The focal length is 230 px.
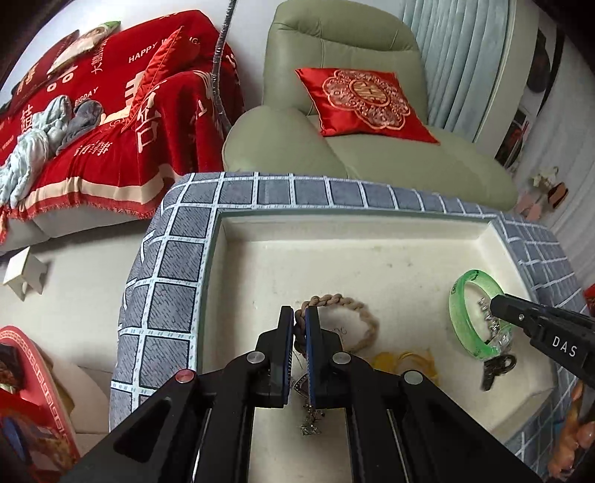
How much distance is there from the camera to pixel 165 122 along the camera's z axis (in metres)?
0.454

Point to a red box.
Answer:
(26, 390)

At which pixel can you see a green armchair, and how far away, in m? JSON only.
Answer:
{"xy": [335, 149], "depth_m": 0.538}

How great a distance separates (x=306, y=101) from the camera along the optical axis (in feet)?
2.381

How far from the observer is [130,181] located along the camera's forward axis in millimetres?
536

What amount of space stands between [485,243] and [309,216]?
218 millimetres

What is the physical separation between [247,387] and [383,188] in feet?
0.842

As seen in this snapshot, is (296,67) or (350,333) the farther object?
(296,67)

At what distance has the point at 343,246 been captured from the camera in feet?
0.641

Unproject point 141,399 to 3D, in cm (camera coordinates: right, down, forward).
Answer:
(-10.3, 9.5, 10.0)

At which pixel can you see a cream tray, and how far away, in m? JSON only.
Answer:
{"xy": [372, 230], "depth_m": 0.195}

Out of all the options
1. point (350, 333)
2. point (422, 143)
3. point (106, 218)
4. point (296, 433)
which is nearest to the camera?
point (296, 433)

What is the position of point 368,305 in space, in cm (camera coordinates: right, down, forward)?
(5.1, 3.8, 16.3)

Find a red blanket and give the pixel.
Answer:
(110, 109)

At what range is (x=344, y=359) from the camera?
0.079 metres

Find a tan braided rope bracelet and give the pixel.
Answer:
(357,307)

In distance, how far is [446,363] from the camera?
13.4cm

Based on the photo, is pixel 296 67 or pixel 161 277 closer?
pixel 161 277

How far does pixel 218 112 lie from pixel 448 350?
0.684m

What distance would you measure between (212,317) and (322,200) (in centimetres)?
16.3

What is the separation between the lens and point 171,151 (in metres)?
0.516

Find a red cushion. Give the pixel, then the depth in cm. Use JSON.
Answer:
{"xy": [364, 100], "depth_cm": 58.5}

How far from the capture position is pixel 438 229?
0.660 feet
